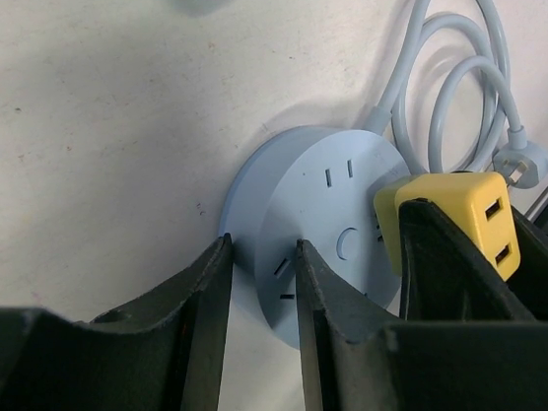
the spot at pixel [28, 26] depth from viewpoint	0.112 m
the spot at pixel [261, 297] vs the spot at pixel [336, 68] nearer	the spot at pixel [261, 297]
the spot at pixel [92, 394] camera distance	0.045 m
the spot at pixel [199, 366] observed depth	0.084 m
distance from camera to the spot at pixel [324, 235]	0.160 m
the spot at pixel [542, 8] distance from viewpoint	0.304 m
